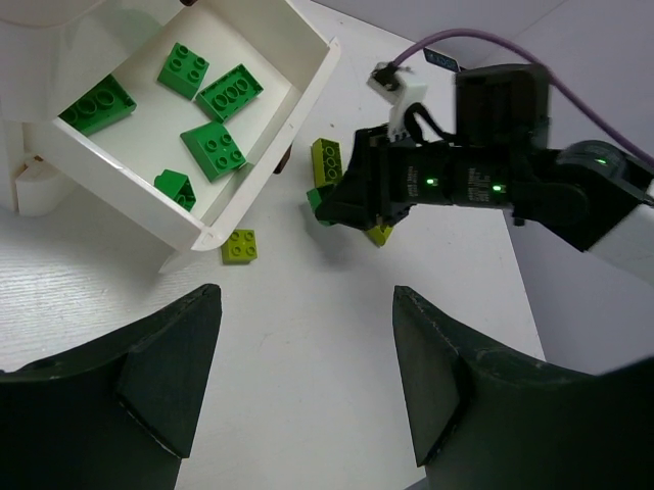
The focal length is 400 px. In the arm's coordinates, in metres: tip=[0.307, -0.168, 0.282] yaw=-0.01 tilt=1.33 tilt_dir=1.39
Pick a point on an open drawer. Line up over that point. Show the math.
Open drawer: pixel (268, 152)
Spot straight below the gripper: (137, 361)
Gap right in the picture ≈ 0.037 m
Gap up in the picture ≈ 0.144 m
Picture right, in the arm's axes = (cos(yaw), sin(yaw)) = (cos(-0.01), sin(-0.01)) = (1.000, -0.010)
Picture up, in the arm's axes = (-sin(yaw), cos(yaw)) = (0.010, 1.000)
Move = gap right × picture right + gap up × picture up = 0.037 × (1.000, -0.010) + 0.144 × (0.010, 1.000) = (0.038, 0.144) m
New position = tip + move = (0.307, -0.168) + (0.038, 0.144) = (0.345, -0.024) m
Distance to move = √(0.038² + 0.144²) = 0.149 m
Already lined up (within 0.02 m)? 0.149 ≥ 0.02, so no
